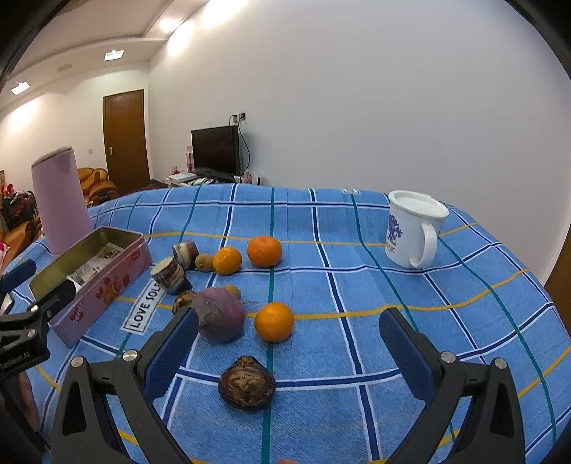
Query: What's the camera depth reading for the purple round root seen at [222, 314], in cm?
Result: About 17.3cm
Query: Estimate the camera's range to the dark wrinkled fruit seen at [247, 382]. [cm]
Result: About 13.3cm
Query: I'd like to know which is nearer the camera: the white mug seen at [412, 228] or the point at [308, 184].
Result: The white mug seen at [412, 228]
Query: Depth of the point at [231, 65] minus depth of the small brown fruit seen at [204, 262], in cm?
Result: About 118.0cm
Query: Say how far the white mug seen at [412, 228] is from the small brown fruit seen at [204, 262]. [cm]
Result: About 28.4cm
Query: Please tell me the depth of the point at [432, 119] as seen from the camera. [cm]
Result: About 80.7cm
Query: Depth of the point at [388, 94] from the viewer, in cm?
Result: About 89.7cm
